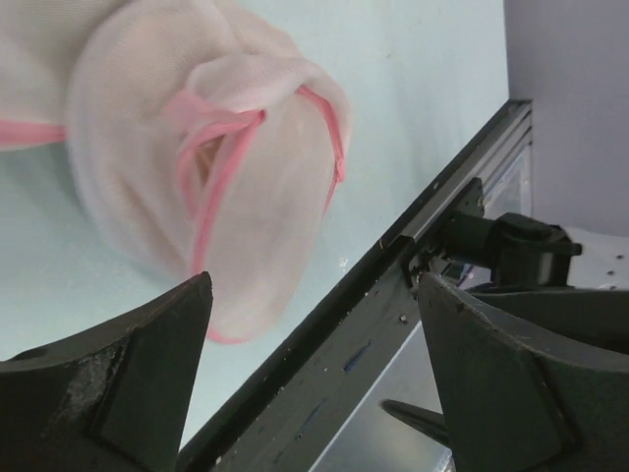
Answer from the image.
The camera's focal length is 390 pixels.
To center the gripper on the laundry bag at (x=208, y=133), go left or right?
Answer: left
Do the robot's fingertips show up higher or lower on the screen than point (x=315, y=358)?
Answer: higher
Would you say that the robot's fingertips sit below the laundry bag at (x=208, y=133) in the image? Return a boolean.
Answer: true
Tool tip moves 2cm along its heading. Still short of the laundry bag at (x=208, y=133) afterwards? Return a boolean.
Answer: true
